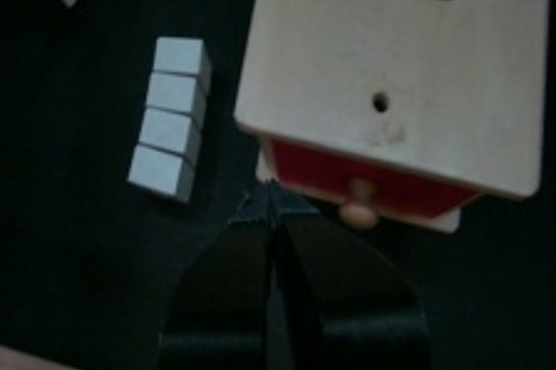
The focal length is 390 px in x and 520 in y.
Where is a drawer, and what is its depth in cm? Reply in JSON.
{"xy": [403, 16], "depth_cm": 20.6}
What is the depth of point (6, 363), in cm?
30.1
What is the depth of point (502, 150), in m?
0.187
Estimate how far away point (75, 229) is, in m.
0.323
